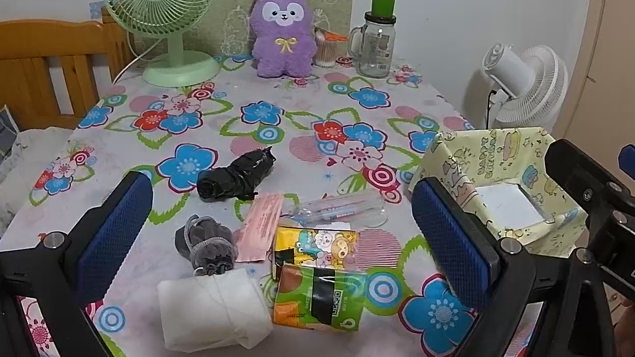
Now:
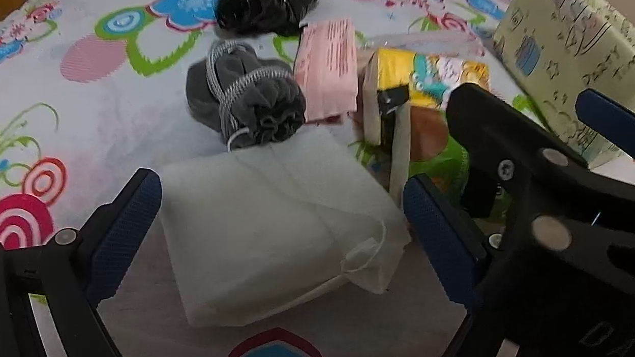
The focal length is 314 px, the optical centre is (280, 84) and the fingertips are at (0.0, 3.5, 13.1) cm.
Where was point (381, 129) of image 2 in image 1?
[276, 272]
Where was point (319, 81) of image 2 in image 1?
[250, 239]
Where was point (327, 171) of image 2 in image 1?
[237, 291]
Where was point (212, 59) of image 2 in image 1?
[187, 228]
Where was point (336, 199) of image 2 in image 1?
[236, 304]
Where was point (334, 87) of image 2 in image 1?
[256, 244]
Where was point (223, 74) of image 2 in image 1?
[192, 238]
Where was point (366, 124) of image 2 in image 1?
[271, 267]
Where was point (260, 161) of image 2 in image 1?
[207, 283]
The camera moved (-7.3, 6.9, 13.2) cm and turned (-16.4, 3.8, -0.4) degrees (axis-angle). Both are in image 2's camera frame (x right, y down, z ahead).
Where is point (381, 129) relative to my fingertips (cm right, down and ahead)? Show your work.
In image 1: (276, 272)
Lens distortion: large, but it mostly cancels out here
With the camera's turn undone = (276, 272) rotated by (16.4, -3.8, 0.4) degrees = (256, 166)
Disparity in x = 256 - 381 = -125 px
Pixels from centre = 256 - 280 = -24 px
Depth = (focal length · move right - pixels from centre · move ahead) / disparity = (314 · (-7.3) - (-24) · 13.2) / (-125) = (-2292.2 - (-316.8)) / (-125) = -1975.4 / (-125) = 15.8 cm
Right of the camera ≈ 5.3 cm
Down from the camera ≈ 2.4 cm
From the fingertips = (right, down, depth) - fingertips = (5.3, 2.4, 15.8) - (0.0, 3.5, 13.1) = (5.3, -1.1, 2.7) cm
Is that point where the fingertips would close? no
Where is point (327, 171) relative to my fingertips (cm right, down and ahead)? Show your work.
In image 1: (237, 291)
Lens distortion: too large to triangulate
Depth ≈ 12.5 cm
Right of the camera ≈ 2.0 cm
Down from the camera ≈ 3.6 cm
From the fingertips = (right, down, depth) - fingertips = (2.0, 3.6, 12.5) - (0.0, 3.5, 13.1) = (2.0, 0.1, -0.6) cm
Is that point where the fingertips would close? yes
